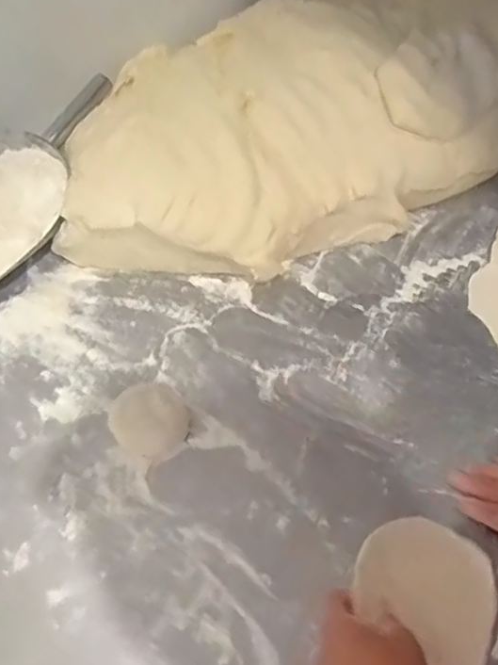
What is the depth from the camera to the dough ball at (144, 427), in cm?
51.1
